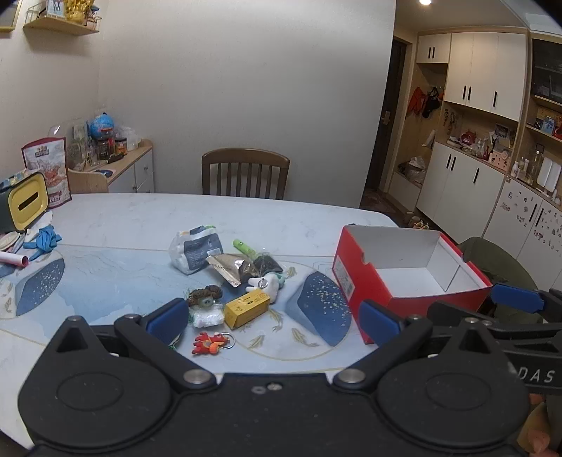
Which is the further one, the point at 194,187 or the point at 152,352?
the point at 194,187

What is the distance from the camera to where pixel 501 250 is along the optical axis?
0.696 metres

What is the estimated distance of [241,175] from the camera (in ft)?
4.531

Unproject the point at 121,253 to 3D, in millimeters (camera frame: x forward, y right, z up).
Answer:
(513, -347, -30)

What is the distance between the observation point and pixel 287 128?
1.347m

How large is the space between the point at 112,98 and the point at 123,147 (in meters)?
0.376

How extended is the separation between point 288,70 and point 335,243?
104.1 centimetres

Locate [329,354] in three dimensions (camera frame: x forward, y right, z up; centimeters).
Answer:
(37.4, 8.3, -17.7)

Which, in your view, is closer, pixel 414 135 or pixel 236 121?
pixel 236 121

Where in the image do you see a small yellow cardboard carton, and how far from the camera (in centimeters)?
[247,307], 40.1 centimeters

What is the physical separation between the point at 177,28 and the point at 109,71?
43.3cm

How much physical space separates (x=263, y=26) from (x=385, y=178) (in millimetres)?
2668

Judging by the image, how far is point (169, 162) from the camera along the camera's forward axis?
4.402ft

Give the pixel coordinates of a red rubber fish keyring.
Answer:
(210, 343)

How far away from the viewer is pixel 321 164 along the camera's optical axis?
148.6 centimetres

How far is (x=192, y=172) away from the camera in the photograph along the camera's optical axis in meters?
1.394

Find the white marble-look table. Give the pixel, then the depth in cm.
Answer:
(148,214), 66.9 cm

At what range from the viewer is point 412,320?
0.301ft

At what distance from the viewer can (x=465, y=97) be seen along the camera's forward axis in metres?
1.714

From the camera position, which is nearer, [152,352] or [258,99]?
[152,352]
